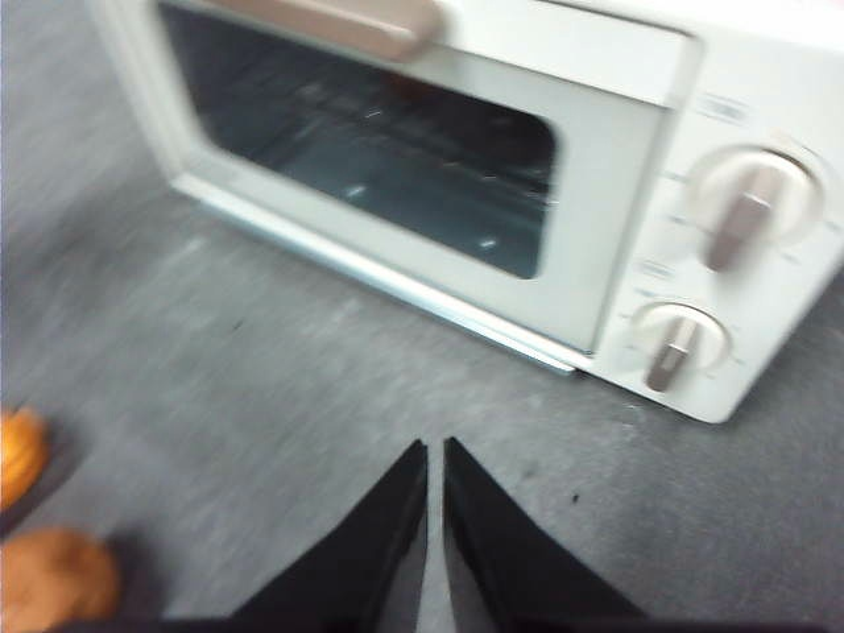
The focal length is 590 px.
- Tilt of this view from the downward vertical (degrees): 39
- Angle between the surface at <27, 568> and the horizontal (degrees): 21
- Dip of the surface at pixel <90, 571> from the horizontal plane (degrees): 56
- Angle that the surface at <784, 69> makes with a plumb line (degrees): 1
